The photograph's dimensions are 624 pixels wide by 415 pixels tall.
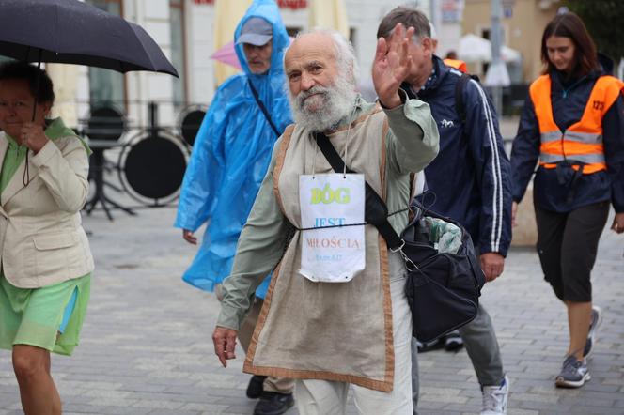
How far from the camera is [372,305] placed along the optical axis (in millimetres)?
6703

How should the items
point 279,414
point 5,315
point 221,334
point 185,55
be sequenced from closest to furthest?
point 221,334 < point 5,315 < point 279,414 < point 185,55

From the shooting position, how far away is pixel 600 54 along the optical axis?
37.6 ft

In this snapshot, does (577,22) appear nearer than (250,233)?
No

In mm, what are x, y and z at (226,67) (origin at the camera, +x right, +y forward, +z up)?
(-827, 20420, 1351)

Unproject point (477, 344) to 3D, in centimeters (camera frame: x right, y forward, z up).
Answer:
(74, 945, -61)

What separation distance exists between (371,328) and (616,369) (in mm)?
5108

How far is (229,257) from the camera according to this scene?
408 inches

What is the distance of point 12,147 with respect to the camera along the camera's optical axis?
8.55m

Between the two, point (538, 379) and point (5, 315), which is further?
point (538, 379)

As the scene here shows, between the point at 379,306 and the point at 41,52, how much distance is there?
9.85 feet

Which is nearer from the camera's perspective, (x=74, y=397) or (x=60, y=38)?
(x=60, y=38)

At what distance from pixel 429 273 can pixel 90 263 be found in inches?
91.9

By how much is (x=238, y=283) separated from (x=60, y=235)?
5.33ft

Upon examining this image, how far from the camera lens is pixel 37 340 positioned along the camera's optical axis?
8.22m

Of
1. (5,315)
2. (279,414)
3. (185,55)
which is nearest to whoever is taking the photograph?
(5,315)

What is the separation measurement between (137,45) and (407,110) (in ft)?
8.06

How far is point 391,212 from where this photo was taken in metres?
6.78

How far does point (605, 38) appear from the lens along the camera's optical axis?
101 feet

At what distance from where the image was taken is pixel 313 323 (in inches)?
269

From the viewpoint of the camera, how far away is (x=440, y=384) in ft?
36.8

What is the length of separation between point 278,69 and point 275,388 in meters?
1.55

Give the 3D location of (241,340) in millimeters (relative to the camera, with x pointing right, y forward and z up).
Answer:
(-344, 10441, -654)
